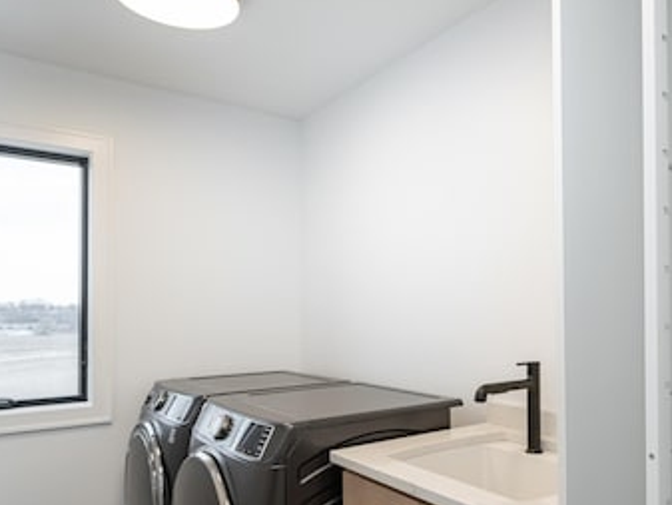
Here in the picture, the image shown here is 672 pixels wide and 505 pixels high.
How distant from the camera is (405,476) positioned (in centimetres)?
127

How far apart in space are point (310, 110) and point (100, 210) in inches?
44.8

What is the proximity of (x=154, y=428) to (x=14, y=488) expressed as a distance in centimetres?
71

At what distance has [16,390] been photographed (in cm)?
270

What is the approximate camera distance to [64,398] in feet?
9.03

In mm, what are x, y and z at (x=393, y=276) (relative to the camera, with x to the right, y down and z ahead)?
(261, 107, 2409)

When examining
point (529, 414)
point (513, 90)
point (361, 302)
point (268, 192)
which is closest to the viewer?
point (529, 414)

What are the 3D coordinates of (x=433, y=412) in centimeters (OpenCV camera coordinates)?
(32, 52, 178)

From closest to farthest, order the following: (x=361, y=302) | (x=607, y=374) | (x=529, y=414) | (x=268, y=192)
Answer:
(x=607, y=374)
(x=529, y=414)
(x=361, y=302)
(x=268, y=192)

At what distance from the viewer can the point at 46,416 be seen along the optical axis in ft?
8.61

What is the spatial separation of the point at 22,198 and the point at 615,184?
8.50 feet

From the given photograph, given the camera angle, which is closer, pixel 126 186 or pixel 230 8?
pixel 230 8

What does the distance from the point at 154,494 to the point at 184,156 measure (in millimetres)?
1592

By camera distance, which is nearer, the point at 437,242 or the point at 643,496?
the point at 643,496

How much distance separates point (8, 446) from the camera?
2.56 metres

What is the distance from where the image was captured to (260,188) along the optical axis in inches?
124

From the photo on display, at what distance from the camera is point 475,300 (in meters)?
1.96

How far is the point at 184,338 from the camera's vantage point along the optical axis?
290cm

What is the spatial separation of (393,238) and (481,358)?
0.72 m

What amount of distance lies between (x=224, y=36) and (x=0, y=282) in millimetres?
1424

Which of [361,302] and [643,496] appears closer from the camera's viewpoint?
[643,496]

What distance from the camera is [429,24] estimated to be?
2182 mm

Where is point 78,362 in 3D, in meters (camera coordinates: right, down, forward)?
(-1.14, 0.52, 2.79)
